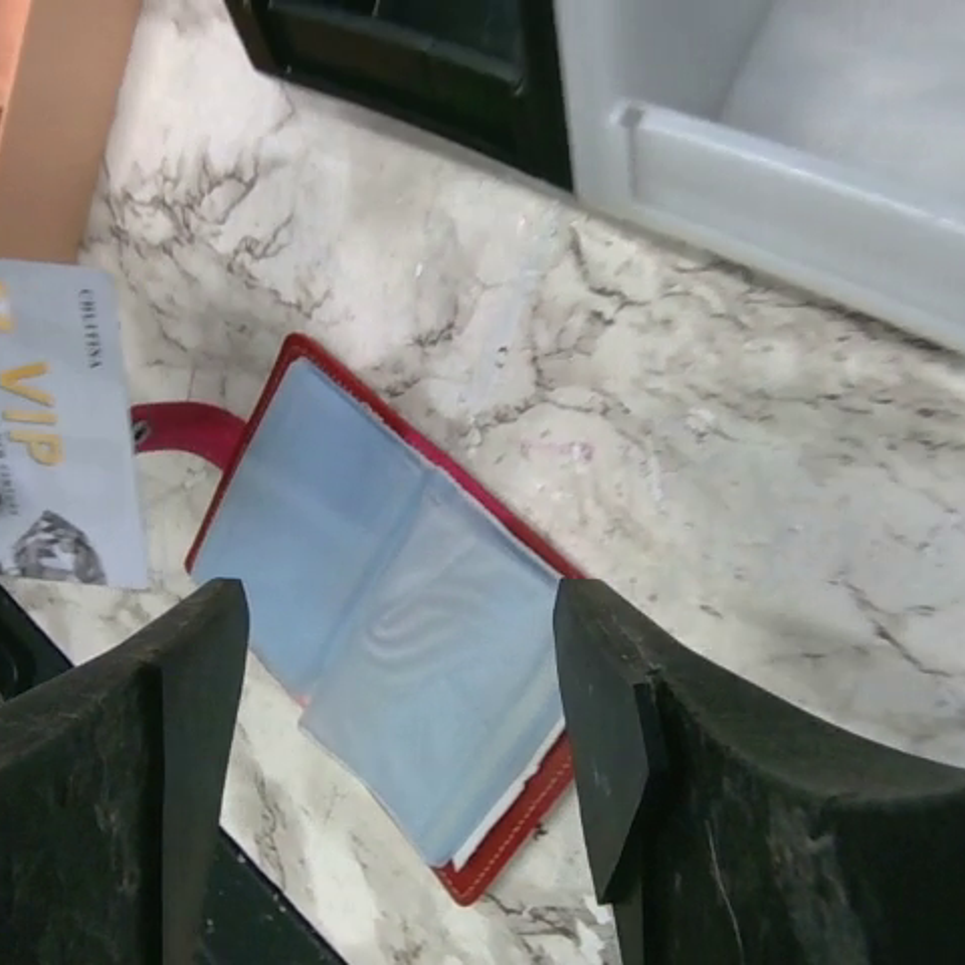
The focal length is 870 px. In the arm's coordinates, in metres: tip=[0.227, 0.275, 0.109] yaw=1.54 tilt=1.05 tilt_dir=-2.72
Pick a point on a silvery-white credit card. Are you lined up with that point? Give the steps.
Silvery-white credit card: pixel (1, 340)
Going straight down, the gripper lands at: (637, 561)
Gap right in the image: about -0.093 m
Gap up in the image: about 0.051 m
Image right, in the arm's axes = (cos(yaw), sin(yaw)) = (cos(1.54), sin(1.54)) = (0.031, 1.000)
Image up, in the arm's axes = (-sin(yaw), cos(yaw)) = (-1.000, 0.031)
Move = gap right * image right + gap up * image up = -0.093 * (0.031, 1.000) + 0.051 * (-1.000, 0.031) = (-0.054, -0.091) m
New position = tip + move = (0.227, 0.275) + (-0.054, -0.091) = (0.173, 0.184) m
Distance to move = sqrt((-0.054)^2 + (-0.091)^2) = 0.106 m
Lined up (within 0.02 m)? 0.106 >= 0.02, so no
